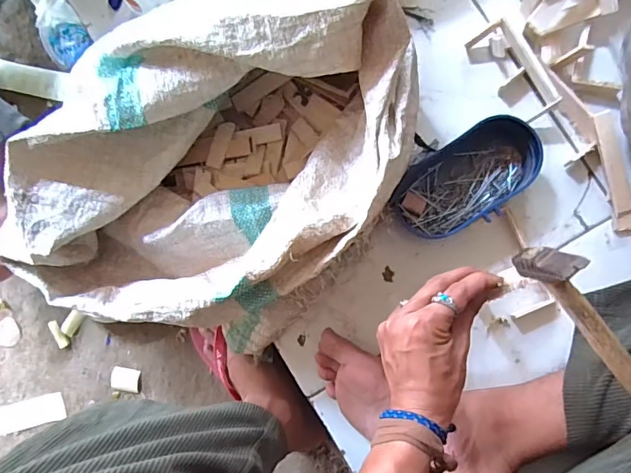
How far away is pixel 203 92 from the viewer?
442mm

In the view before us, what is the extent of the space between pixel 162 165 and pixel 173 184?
0.077 m

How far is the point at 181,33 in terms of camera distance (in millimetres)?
413

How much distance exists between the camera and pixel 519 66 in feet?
1.727

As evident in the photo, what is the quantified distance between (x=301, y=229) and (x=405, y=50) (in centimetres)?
17.7

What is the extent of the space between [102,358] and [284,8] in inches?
22.32

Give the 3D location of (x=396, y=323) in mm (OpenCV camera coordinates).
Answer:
(66, 72, 374)

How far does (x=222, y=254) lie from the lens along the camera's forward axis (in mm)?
498

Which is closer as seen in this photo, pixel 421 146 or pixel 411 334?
pixel 411 334

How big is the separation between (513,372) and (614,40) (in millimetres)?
375

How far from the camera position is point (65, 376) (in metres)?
0.718

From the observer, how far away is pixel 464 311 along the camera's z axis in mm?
377

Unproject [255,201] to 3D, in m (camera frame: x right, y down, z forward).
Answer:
(-0.061, -0.034, 0.472)

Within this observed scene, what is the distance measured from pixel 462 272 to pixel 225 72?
277 mm

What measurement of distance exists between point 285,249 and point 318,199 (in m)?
0.058

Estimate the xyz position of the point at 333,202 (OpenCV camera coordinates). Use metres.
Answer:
(0.016, -0.030, 0.433)

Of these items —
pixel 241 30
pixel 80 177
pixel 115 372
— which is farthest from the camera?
pixel 115 372

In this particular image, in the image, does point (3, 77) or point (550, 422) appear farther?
point (3, 77)

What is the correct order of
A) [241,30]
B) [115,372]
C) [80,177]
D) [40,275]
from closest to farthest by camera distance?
[241,30], [80,177], [40,275], [115,372]

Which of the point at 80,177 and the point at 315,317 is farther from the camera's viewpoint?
the point at 315,317

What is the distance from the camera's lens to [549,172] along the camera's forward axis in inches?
20.26

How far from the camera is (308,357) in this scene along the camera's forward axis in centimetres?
53.2

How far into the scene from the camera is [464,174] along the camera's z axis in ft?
1.714
